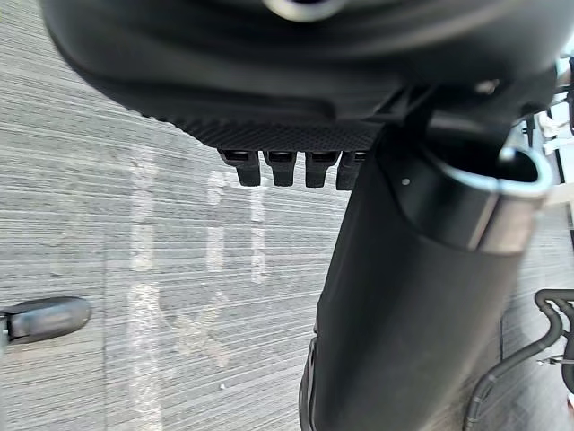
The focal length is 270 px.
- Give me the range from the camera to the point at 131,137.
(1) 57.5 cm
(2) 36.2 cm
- 1
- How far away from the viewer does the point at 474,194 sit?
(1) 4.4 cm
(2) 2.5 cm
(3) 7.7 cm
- 1
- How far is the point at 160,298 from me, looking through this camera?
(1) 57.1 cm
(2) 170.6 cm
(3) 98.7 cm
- 1
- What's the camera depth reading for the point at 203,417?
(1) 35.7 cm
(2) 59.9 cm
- 2
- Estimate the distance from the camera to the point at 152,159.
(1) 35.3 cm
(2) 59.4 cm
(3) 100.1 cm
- 2
